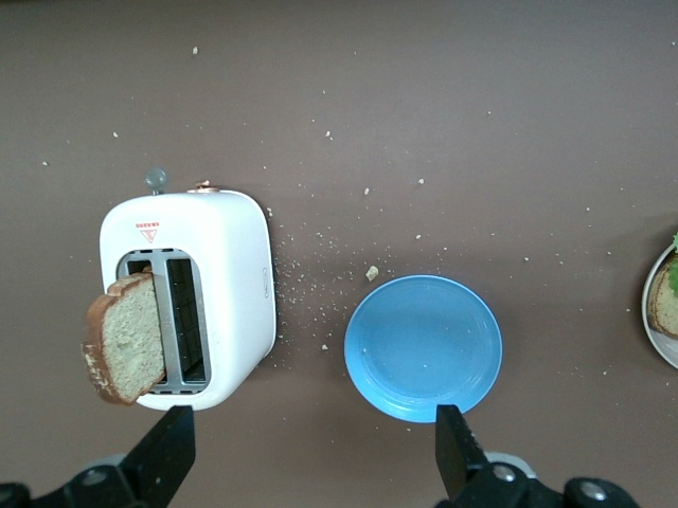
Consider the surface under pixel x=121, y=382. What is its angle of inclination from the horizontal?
~89 degrees.
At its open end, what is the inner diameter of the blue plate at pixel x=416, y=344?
~186 mm.
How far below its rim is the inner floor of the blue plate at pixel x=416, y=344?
~18 mm.
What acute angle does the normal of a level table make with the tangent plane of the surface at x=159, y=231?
~87 degrees.
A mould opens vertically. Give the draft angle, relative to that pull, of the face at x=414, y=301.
~82 degrees.
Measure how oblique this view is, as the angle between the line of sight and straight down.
~11 degrees.
